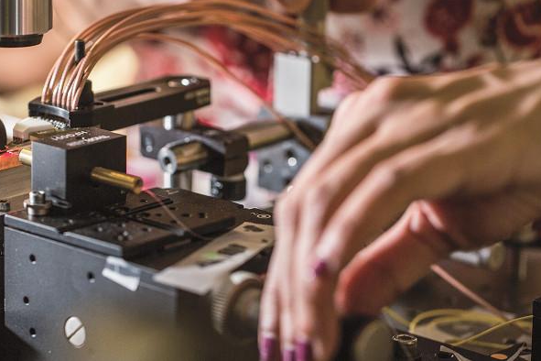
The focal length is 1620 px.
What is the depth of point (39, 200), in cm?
63.5
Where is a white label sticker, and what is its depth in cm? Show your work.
Position in the image: (217, 258)
Opposite edges: (164, 284), (273, 228)
Apparent span = sqrt((273 - 164)^2 + (284 - 228)^2) = 123 px
Actual span: about 4.5 cm
Distance = focal length * actual span / apparent span = 1620 * 4.5 / 123 = 59.3 cm
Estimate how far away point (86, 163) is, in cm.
63.9
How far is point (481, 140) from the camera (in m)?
0.533
